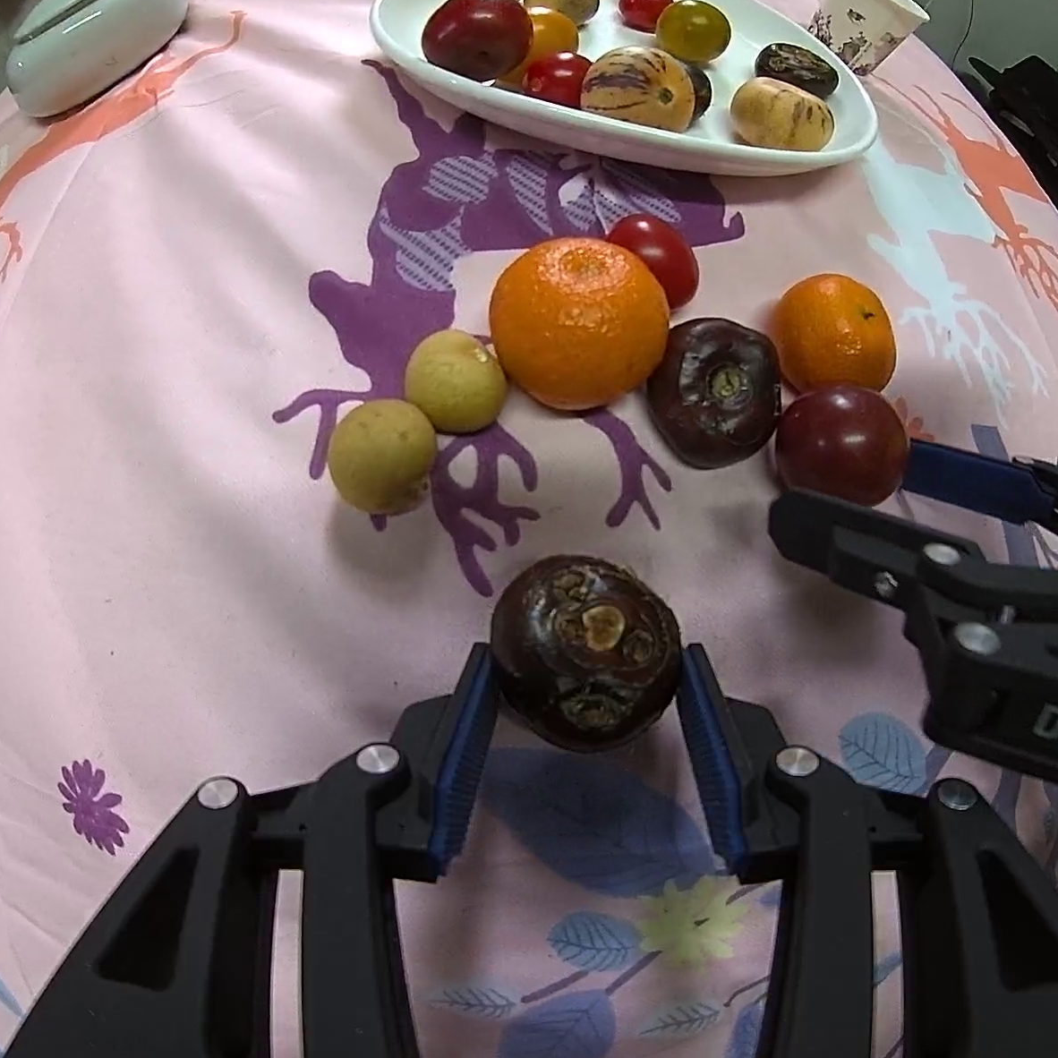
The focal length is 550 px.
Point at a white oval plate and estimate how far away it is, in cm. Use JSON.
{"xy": [707, 148], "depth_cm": 15.2}
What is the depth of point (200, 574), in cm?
12.2
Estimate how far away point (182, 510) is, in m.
0.124
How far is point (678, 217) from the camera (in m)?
0.184
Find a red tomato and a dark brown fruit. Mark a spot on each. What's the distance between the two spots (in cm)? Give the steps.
Red tomato: pixel (647, 236), depth ≈ 14.8 cm
Dark brown fruit: pixel (583, 641), depth ≈ 10.9 cm
Gap across the image ≈ 11.0 cm
Depth gap = 14.8 − 10.9 = 3.9 cm
Distance = √(gap across the image² + depth gap²) = √(11.0² + 3.9²) = 11.7 cm
